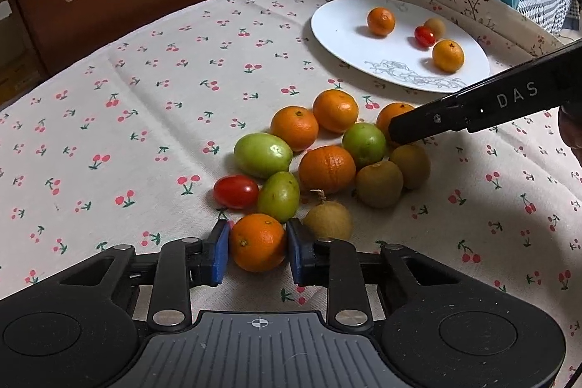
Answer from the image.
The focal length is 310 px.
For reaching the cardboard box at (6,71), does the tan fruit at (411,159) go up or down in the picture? up
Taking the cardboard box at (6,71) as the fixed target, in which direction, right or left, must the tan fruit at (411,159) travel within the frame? left
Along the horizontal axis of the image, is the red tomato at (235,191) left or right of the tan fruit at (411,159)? left
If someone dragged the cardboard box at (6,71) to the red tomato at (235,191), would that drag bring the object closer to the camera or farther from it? closer
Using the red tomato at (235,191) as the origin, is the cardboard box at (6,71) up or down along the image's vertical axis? up
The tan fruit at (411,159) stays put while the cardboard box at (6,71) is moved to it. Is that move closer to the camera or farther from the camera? closer
